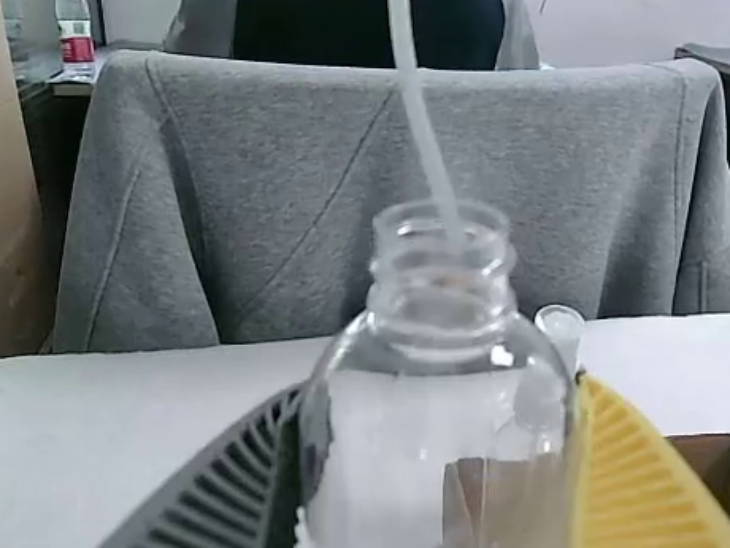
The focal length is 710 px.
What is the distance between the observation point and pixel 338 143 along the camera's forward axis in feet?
1.630

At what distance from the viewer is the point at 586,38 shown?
2113 millimetres

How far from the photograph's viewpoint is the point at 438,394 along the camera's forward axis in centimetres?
11.0

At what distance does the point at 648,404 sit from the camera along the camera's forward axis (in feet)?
1.438

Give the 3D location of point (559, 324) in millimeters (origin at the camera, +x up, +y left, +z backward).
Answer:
(-18, -70, -255)

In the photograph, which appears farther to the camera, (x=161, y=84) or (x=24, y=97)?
(x=24, y=97)

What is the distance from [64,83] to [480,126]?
3.848ft

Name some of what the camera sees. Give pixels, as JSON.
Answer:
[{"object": "thin dip tube", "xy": [411, 53]}, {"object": "clear bottle", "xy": [438, 404]}]

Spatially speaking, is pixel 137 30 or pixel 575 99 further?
pixel 137 30

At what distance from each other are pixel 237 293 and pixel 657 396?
30.7 cm

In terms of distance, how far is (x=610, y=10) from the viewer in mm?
2084

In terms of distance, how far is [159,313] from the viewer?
1.769ft

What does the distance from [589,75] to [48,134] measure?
3.900 feet

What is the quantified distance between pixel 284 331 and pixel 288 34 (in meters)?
0.368

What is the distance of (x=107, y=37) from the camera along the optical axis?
184.7 centimetres

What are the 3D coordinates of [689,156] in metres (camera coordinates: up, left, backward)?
(0.090, -0.250, -0.535)

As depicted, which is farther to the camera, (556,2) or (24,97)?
(556,2)

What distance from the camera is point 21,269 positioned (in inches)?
50.14
